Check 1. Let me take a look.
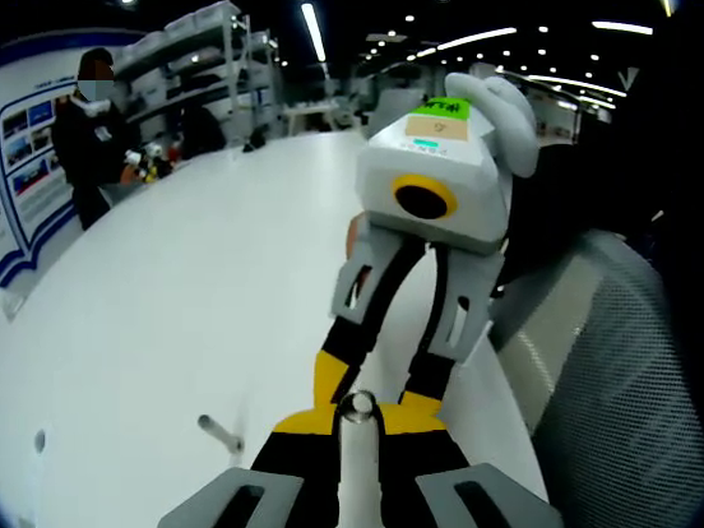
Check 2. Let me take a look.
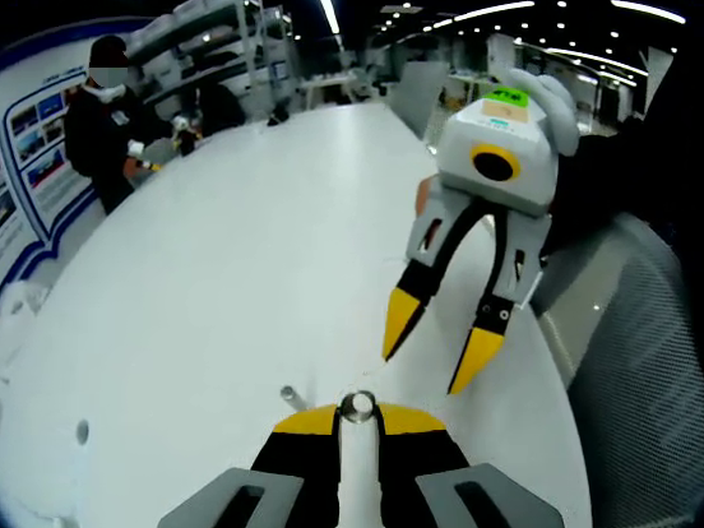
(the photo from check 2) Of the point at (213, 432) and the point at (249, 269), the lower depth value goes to the point at (213, 432).
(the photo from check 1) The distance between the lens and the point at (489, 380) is 218 millimetres.
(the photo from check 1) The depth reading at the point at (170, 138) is 1715 millimetres.
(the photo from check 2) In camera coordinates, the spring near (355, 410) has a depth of 112 millimetres.
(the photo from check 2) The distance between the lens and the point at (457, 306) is 285 millimetres.
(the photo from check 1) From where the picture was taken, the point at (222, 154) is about 1247 millimetres away.
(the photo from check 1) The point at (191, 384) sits 226 millimetres from the camera.
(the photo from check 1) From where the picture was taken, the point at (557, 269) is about 214 millimetres away.
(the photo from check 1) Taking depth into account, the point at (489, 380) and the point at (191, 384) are 300 millimetres apart.
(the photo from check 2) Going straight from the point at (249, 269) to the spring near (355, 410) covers 306 millimetres.
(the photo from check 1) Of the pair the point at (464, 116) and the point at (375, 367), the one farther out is the point at (375, 367).
